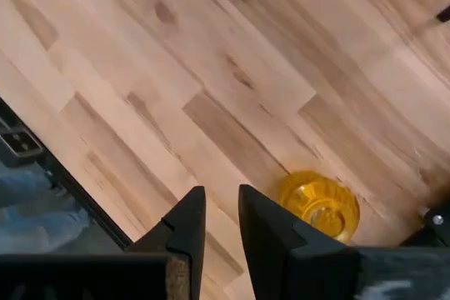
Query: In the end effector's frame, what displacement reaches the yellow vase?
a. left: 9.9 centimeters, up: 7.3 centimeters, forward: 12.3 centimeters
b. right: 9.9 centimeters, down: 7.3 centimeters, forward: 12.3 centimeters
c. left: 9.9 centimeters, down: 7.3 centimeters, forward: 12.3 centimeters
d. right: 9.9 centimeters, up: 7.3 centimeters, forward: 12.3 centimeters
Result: b
